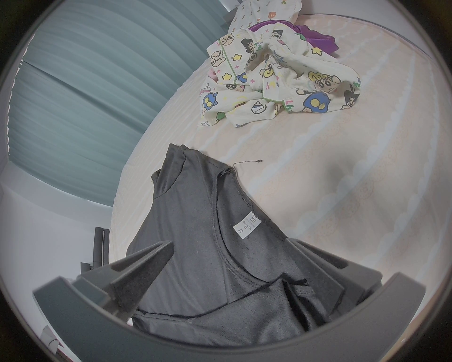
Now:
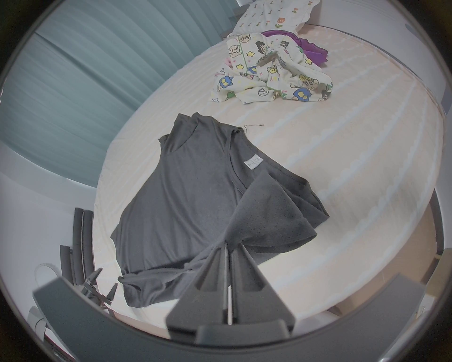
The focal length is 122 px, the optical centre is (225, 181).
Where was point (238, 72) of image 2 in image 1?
[225, 85]
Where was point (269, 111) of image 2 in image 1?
[271, 136]
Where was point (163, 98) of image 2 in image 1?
[163, 122]
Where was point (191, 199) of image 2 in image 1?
[180, 257]
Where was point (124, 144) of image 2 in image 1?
[132, 171]
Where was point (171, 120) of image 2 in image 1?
[166, 150]
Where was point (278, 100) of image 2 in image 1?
[282, 116]
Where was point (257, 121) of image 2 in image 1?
[253, 154]
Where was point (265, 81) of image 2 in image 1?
[261, 91]
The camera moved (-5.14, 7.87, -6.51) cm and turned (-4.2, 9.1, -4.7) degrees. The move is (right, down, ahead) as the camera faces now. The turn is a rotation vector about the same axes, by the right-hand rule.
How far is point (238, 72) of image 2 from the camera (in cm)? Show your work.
Match in image 1: (225, 85)
Lens distortion: too large to triangulate
Estimated depth ≈ 25.5 cm
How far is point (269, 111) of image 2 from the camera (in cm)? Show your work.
Match in image 1: (271, 136)
Lens distortion: too large to triangulate
Estimated depth ≈ 24.1 cm
